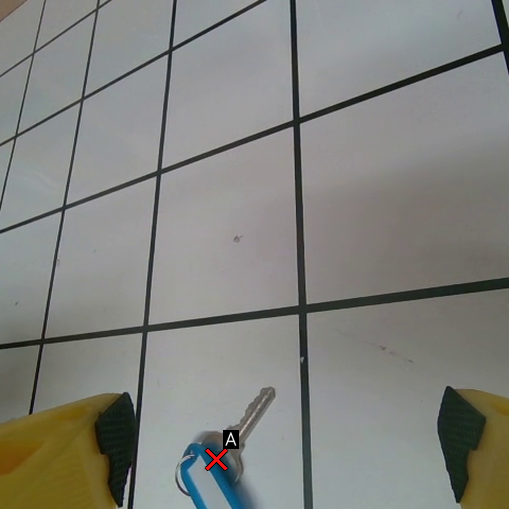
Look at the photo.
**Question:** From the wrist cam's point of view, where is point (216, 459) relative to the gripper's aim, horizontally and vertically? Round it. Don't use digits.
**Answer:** left by three centimetres / down by nine centimetres

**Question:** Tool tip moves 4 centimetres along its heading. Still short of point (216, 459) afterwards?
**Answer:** yes

